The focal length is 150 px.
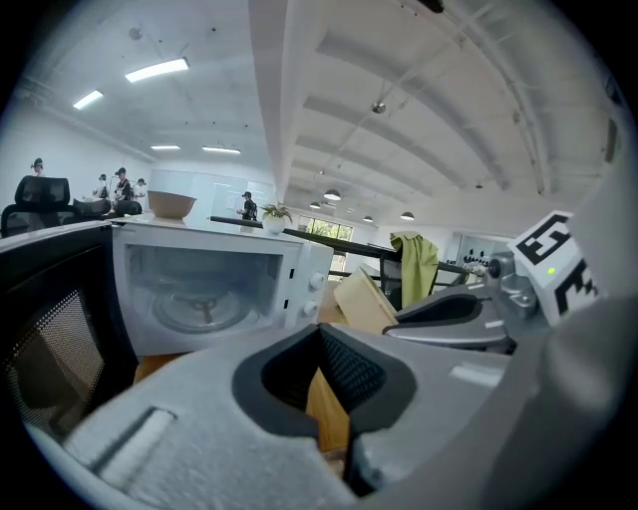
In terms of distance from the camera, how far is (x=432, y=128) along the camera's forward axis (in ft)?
6.765

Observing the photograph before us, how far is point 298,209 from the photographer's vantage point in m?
6.685

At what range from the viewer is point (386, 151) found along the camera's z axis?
134.11 inches

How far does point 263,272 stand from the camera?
367 mm

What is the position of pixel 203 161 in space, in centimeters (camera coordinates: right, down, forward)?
(-377.9, -293.8, 387.8)

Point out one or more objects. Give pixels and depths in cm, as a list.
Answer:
- container (361, 300): 15.1 cm

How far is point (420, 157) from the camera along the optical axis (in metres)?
3.074

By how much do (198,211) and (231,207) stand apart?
3.648ft

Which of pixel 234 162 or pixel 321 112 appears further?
pixel 234 162

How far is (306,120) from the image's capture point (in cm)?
286.5

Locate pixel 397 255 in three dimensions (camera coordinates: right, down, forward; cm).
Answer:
(59.5, 4.4, 103.9)

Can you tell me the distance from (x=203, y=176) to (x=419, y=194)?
7.667 meters

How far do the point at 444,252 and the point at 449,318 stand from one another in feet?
21.731

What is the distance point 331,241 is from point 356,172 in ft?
15.310

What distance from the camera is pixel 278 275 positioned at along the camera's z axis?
1.049 feet

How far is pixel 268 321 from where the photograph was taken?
334 millimetres

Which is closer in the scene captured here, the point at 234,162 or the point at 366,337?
the point at 366,337

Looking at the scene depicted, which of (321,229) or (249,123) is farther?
(321,229)
